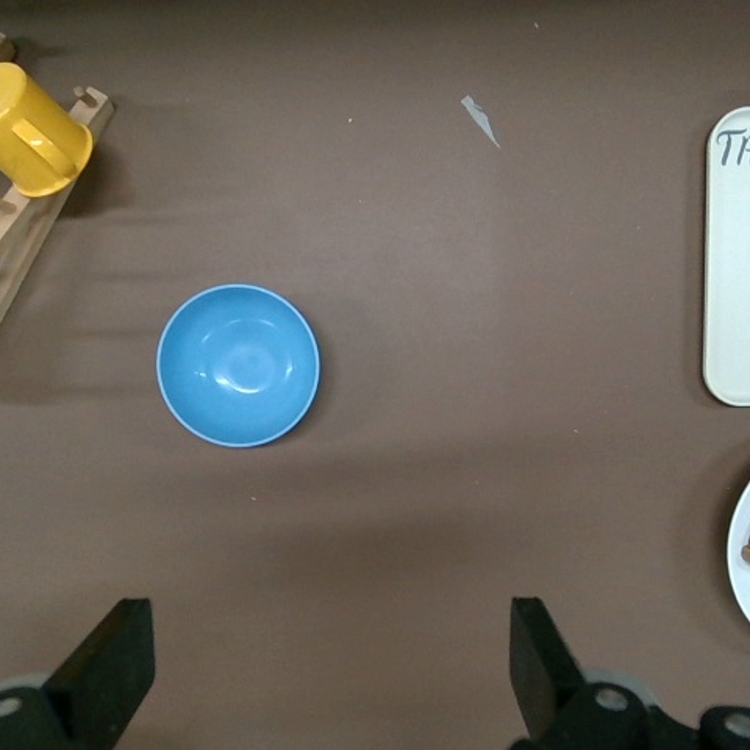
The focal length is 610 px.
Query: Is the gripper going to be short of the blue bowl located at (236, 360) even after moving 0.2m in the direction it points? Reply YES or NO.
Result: YES.
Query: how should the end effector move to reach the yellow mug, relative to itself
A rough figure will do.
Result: Left 0.25m, then up 0.23m, then forward 0.28m.
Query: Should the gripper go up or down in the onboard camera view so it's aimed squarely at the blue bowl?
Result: Up.
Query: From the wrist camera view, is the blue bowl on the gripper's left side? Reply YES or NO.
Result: YES.
